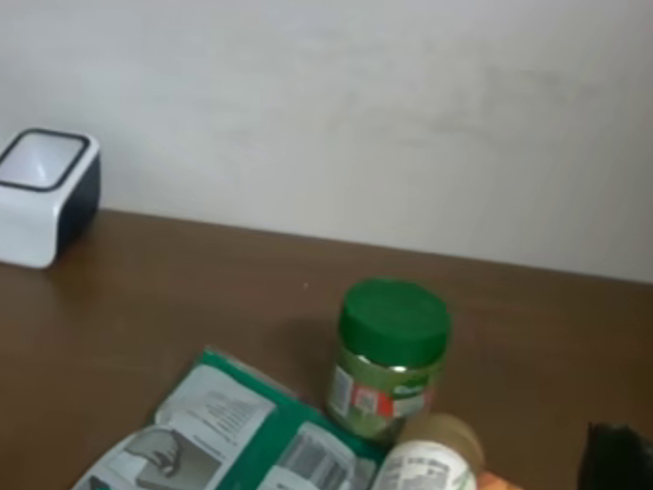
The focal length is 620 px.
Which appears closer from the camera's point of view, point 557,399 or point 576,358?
point 557,399

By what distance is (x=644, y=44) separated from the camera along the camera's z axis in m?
0.561

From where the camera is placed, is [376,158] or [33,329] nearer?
[33,329]

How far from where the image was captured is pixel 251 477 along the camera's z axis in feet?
1.093

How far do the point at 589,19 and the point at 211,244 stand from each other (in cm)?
39.4

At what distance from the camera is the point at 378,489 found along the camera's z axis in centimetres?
32.2

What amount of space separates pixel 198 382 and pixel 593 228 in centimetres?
44.1

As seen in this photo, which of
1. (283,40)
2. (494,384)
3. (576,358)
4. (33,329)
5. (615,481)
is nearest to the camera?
(615,481)

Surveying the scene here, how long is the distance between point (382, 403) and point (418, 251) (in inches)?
11.85

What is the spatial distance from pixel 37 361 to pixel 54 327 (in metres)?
0.042

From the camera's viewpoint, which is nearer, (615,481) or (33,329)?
(615,481)

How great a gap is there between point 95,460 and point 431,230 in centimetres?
40.9

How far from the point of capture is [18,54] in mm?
569

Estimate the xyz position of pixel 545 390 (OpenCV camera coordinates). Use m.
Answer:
(0.159, 0.106, 0.474)

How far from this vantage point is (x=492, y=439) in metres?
0.418

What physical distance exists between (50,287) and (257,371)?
0.205 m

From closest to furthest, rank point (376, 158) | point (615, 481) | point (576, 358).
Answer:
point (615, 481)
point (576, 358)
point (376, 158)

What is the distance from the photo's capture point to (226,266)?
56.8cm

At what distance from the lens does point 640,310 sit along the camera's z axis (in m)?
0.612

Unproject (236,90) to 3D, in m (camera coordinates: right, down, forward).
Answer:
(-0.088, -0.149, 0.582)

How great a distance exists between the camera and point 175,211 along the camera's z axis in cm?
64.2

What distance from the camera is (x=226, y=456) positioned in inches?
13.40

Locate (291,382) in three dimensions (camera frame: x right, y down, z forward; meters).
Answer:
(-0.026, 0.096, 0.434)
